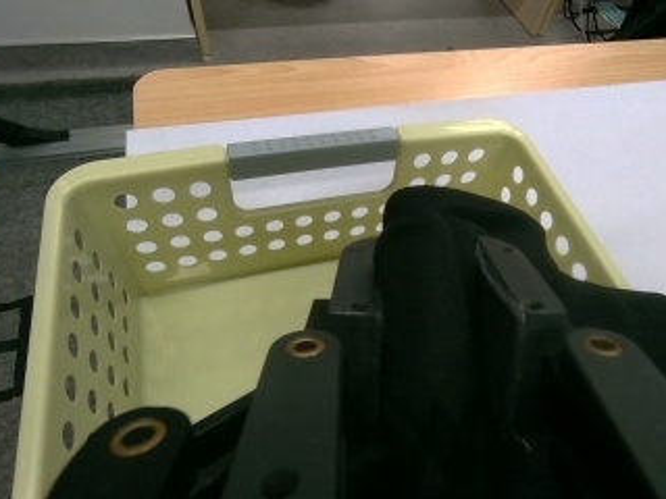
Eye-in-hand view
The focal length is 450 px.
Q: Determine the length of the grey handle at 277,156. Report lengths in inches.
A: 3.0 in or so.
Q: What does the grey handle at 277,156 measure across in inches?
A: I'd say 0.6 in.
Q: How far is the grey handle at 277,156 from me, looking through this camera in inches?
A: It's roughly 7.8 in from the lens.
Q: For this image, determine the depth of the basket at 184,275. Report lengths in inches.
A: Around 9.2 in.
